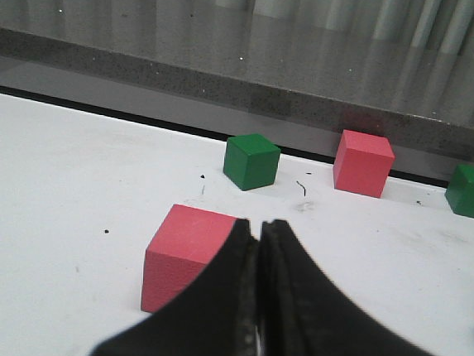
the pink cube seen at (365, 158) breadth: 68mm
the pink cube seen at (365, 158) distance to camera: 496mm
